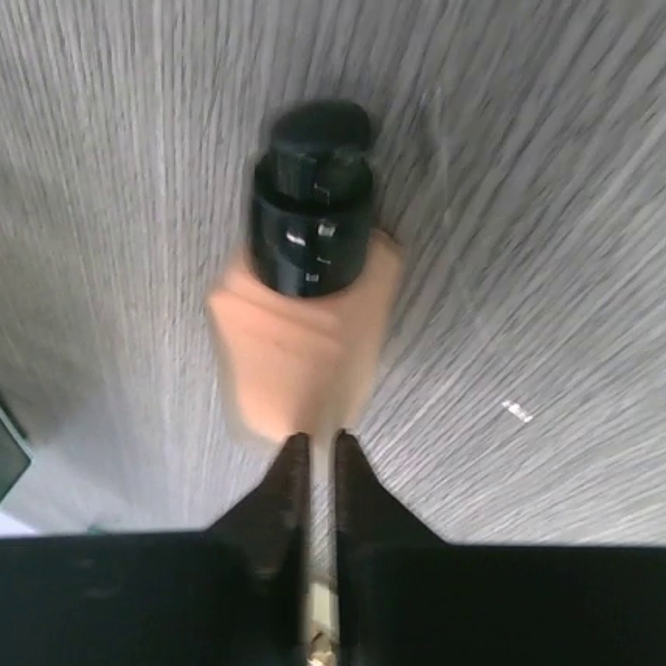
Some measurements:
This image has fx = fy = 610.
Prompt: Give me the range from the camera to the beige foundation bottle. (in inches) A rough figure will do.
Response: roughly 5 inches

